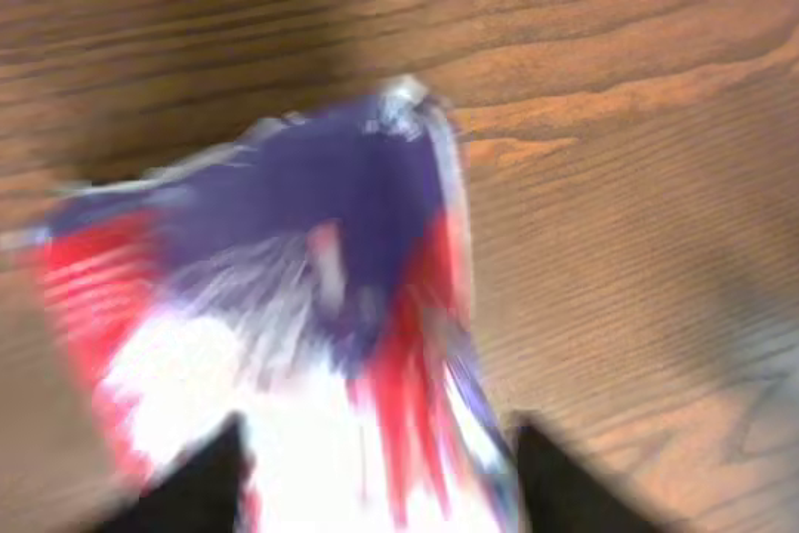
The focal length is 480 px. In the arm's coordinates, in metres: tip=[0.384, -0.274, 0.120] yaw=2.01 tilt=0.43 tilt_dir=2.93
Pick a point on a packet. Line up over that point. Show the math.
Packet: at (255, 274)
Where the gripper would land: (307, 319)
Gap right in the picture ≈ -0.021 m
Gap up in the picture ≈ 0.017 m
Picture right, in the arm's axes = (cos(yaw), sin(yaw)) = (cos(2.01), sin(2.01)) = (-0.425, 0.905)
Picture up, in the arm's axes = (-sin(yaw), cos(yaw)) = (-0.905, -0.425)
Move = gap right × picture right + gap up × picture up = -0.021 × (-0.425, 0.905) + 0.017 × (-0.905, -0.425) = (-0.006, -0.026) m
New position = tip + move = (0.384, -0.274) + (-0.006, -0.026) = (0.378, -0.300) m
Distance to move = √((-0.006)² + (-0.026)²) = 0.027 m
Lined up to begin with (within 0.02 m)? 0.027 ≥ 0.02, so no
